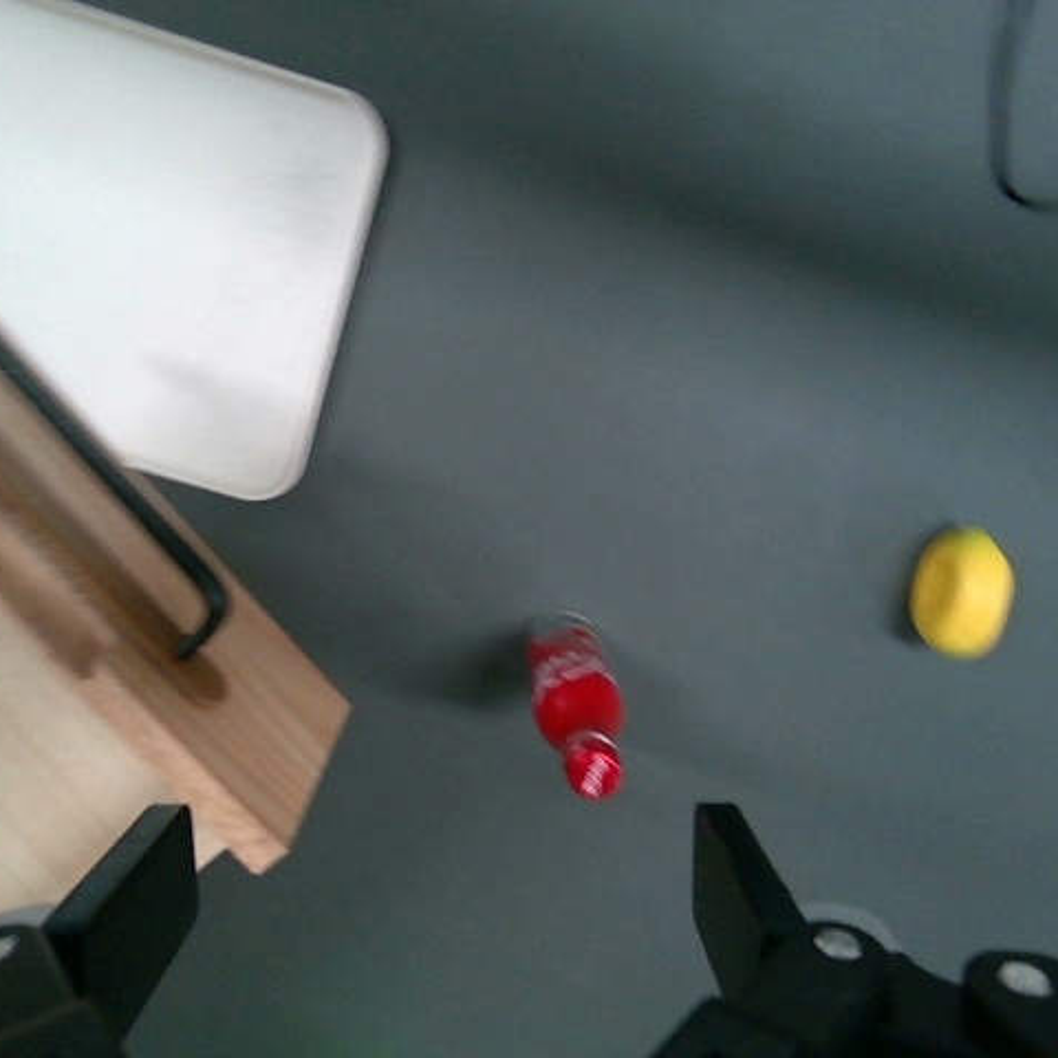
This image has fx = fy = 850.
Q1. Of the yellow lemon and the red bottle at pixel (x=578, y=710), how many sit further right in the photo than the red bottle at pixel (x=578, y=710): none or one?
A1. One.

Q2. Would the centre of the photo get closer to the yellow lemon if the yellow lemon were nudged slightly rightward?
A2. No.

Q3. Suppose the image is mirrored across its vertical midline. Is the white tray at pixel (x=153, y=199) then left or right of centre?
A3. Right.

